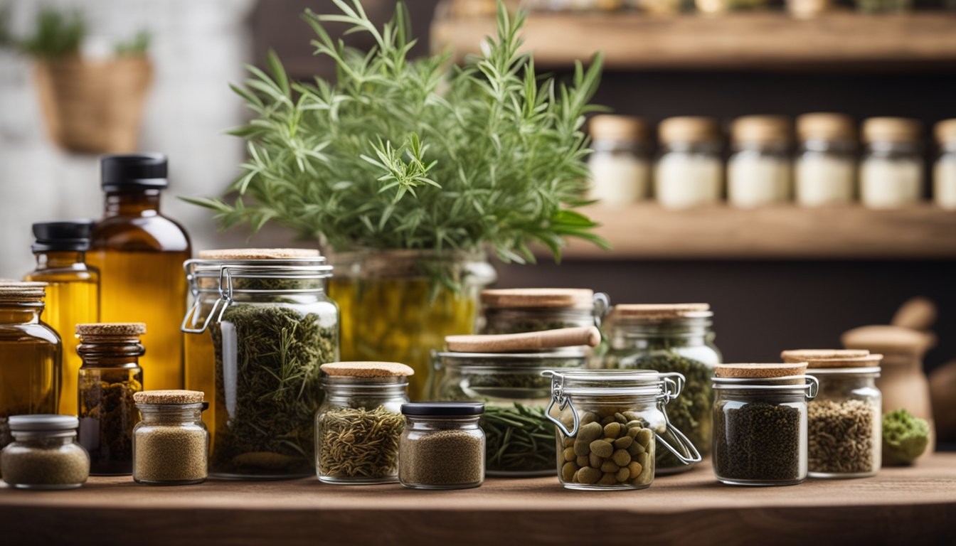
the jar lid at (538, 297) end-to-end length ... 8.4cm
the herb-filled glass jar at (263, 356) end-to-end length ... 16.0cm
true width of the tall amber bottle at (141, 263) ... 7.1cm
the small jar of seeds at (613, 426) width across ... 8.0cm
the jar lid at (538, 297) distance from viewpoint ... 113.4cm
distance from camera to the wicker basket ... 219.4cm
